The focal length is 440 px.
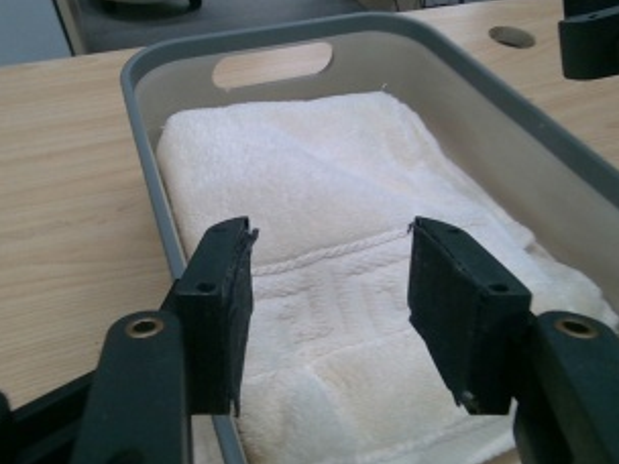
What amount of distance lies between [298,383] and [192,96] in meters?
0.191

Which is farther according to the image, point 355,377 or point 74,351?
point 74,351

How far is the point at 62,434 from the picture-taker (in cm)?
6.1

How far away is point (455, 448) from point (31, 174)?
0.304 metres

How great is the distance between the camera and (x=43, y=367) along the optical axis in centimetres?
21.1

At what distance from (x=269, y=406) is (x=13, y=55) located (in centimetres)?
138.5

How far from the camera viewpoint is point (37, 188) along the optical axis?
0.943 ft

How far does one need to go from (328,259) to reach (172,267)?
7.8 cm

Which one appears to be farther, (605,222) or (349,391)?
(605,222)

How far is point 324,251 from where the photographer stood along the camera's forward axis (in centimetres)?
20.4

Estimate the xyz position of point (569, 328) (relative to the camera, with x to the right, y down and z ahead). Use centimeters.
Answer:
(3.9, 1.5, 6.8)

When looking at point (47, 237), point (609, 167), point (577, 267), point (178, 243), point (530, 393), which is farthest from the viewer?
point (47, 237)

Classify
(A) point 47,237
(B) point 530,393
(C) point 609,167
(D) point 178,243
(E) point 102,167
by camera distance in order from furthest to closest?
(E) point 102,167, (A) point 47,237, (C) point 609,167, (D) point 178,243, (B) point 530,393

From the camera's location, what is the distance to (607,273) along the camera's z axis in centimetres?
21.0

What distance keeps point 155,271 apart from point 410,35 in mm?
220

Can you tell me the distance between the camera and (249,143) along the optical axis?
232mm

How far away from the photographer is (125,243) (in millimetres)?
264

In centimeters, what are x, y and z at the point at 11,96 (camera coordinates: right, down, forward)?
(-24.7, -11.2, 34.9)

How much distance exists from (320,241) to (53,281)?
156 mm

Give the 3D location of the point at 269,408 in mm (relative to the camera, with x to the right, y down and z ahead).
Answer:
(-14, 63, 159)

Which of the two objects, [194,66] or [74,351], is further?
[194,66]

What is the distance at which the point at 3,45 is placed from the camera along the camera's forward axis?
1.127 metres

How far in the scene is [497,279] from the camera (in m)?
0.076
